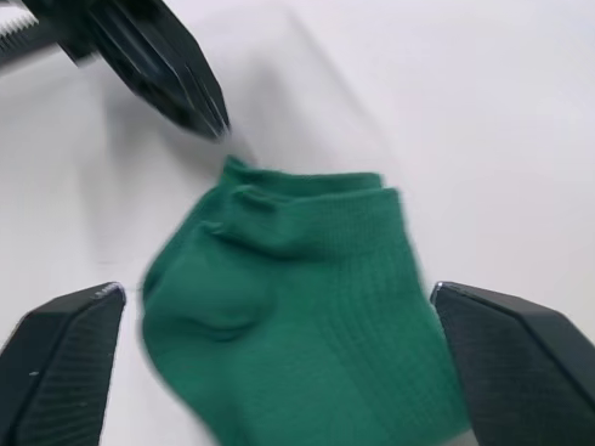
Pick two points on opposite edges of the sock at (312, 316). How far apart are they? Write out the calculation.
Real span ≈ 9.3 cm
Edge pixels: (171, 388), (414, 265)
Apparent span = sqrt((414 - 171)^2 + (388 - 265)^2) = 272 px
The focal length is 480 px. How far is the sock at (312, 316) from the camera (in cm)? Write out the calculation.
Depth = focal length * real span / apparent span = 480 * 9.3 / 272 = 16.4 cm
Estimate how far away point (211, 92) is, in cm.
18.8
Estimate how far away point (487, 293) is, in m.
0.089
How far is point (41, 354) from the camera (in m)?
0.067
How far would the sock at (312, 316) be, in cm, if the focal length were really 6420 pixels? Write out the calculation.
Depth = focal length * real span / apparent span = 6420 * 9.3 / 272 = 219.5 cm
